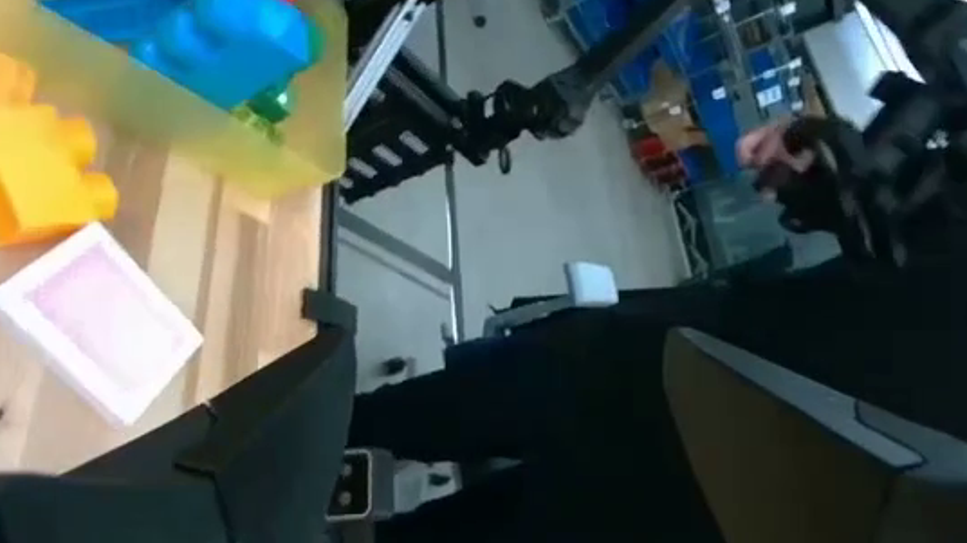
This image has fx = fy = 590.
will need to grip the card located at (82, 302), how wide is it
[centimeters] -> ~9.1 cm
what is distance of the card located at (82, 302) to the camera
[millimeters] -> ~299 mm
